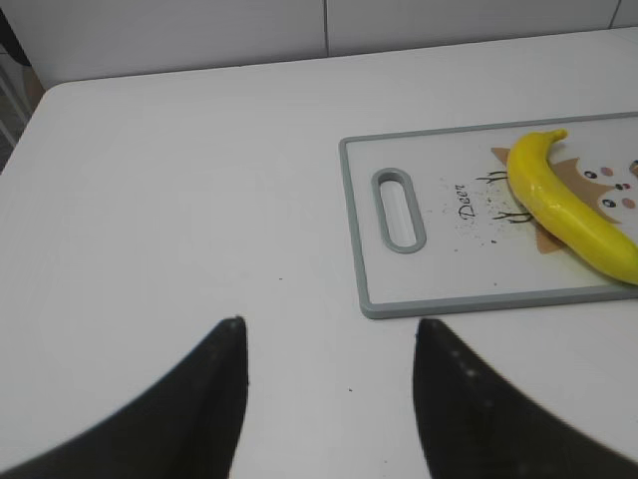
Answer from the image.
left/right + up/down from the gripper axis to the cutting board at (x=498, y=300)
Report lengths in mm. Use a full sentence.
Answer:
The gripper should go 139 millimetres to the right and 124 millimetres down.
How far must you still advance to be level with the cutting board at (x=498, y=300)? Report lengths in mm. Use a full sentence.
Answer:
Counting only the direction the gripper points, the cutting board at (x=498, y=300) is ahead of the jaw tips by 250 millimetres.
